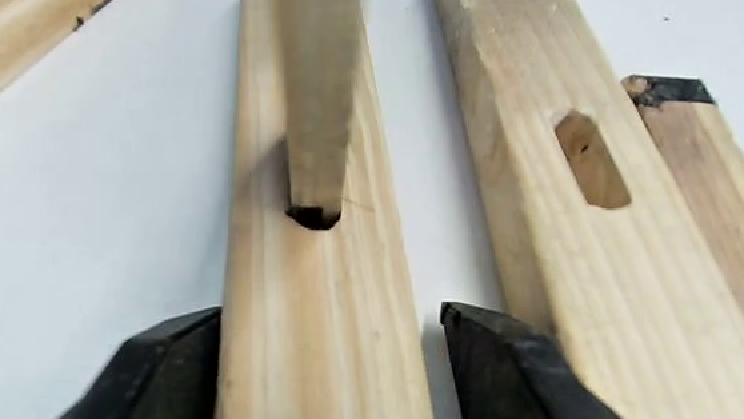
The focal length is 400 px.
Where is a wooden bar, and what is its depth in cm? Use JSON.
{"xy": [615, 271], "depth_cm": 9.0}
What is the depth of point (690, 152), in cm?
11.1
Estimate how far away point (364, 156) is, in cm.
10.3
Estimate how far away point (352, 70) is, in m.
0.056
